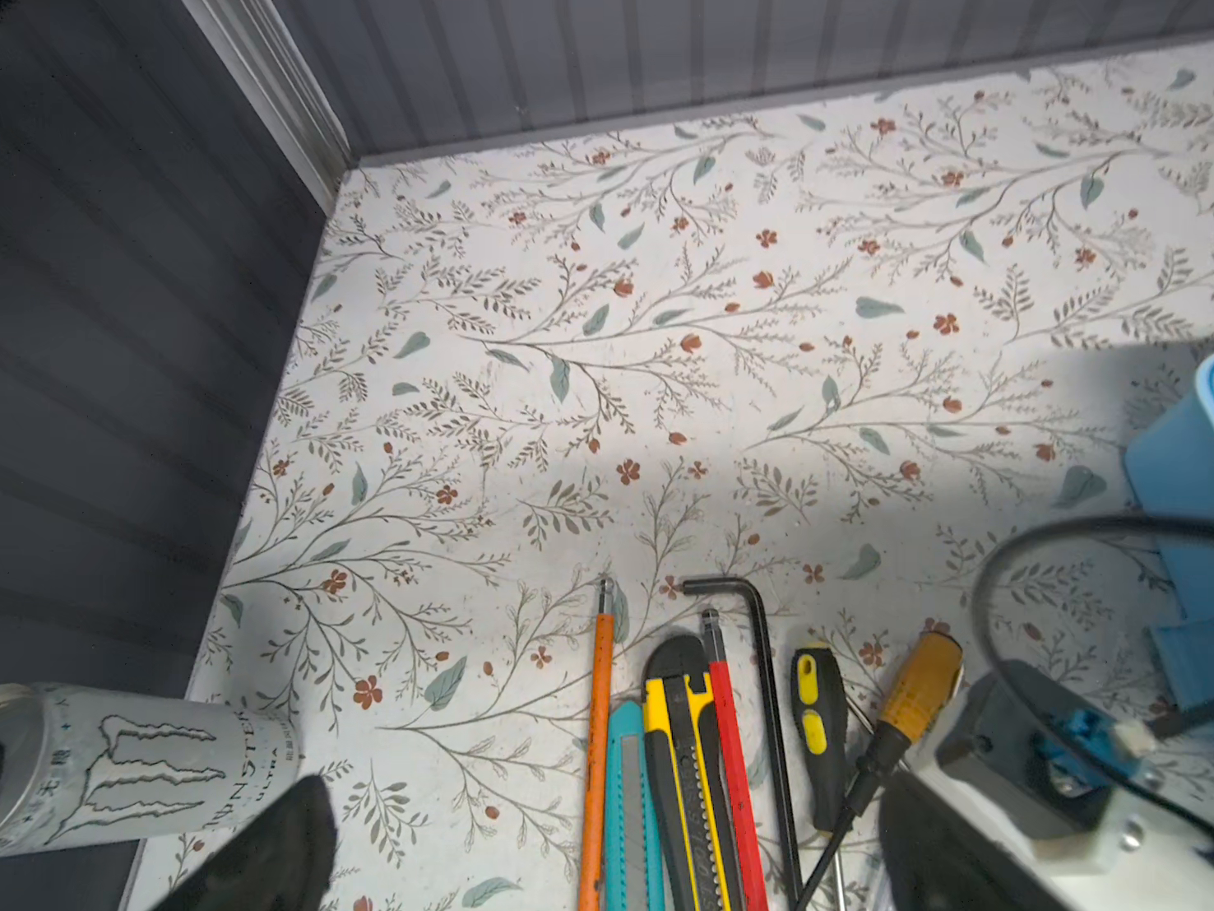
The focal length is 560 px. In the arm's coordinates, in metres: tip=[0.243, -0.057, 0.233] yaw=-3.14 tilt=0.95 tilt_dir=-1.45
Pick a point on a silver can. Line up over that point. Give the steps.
Silver can: pixel (52, 765)
Spot straight below the gripper: (667, 798)
Offset right in the image ≈ -0.215 m
Offset up in the image ≈ 0.012 m
Image right, in the arm's axes = (cos(yaw), sin(yaw)) = (cos(-3.14), sin(-3.14)) = (-1.000, -0.002)
Image up, in the arm's axes = (-sin(yaw), cos(yaw)) = (0.002, -1.000)
Move = offset right × image right + offset up × image up = -0.215 × (-1.000, -0.002) + 0.012 × (0.002, -1.000) = (0.215, -0.012) m
Goal = tip + move = (0.243, -0.057) + (0.215, -0.012) = (0.458, -0.069) m
Distance to move = √(0.215² + (-0.012)²) = 0.215 m
Lined up to begin with (within 0.02 m)? 0.215 ≥ 0.02, so no
